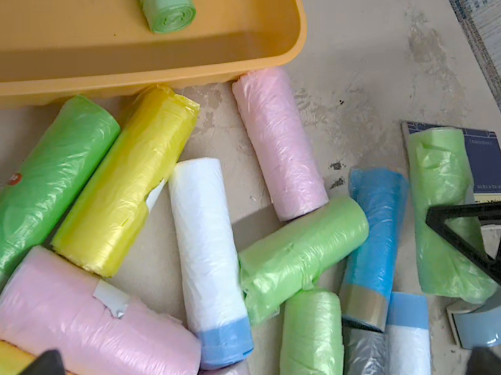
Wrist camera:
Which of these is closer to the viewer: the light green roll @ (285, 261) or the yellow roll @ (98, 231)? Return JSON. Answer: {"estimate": "yellow roll"}
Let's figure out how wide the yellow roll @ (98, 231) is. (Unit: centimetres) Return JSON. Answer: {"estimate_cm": 4.0}
